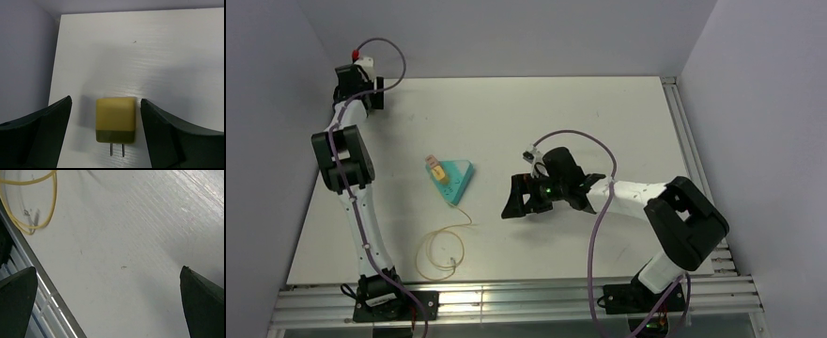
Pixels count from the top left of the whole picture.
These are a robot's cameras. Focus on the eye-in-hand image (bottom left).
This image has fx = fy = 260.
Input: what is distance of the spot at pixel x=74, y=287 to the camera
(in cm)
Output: 28 centimetres.
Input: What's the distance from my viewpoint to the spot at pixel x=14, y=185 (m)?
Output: 0.34 metres or so.
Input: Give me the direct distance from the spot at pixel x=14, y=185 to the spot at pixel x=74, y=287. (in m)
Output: About 0.17 metres.
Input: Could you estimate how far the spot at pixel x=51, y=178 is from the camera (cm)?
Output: That's 28 centimetres.
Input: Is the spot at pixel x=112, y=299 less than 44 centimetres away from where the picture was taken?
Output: Yes
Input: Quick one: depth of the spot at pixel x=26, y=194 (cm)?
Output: The spot at pixel x=26, y=194 sits about 32 centimetres away.
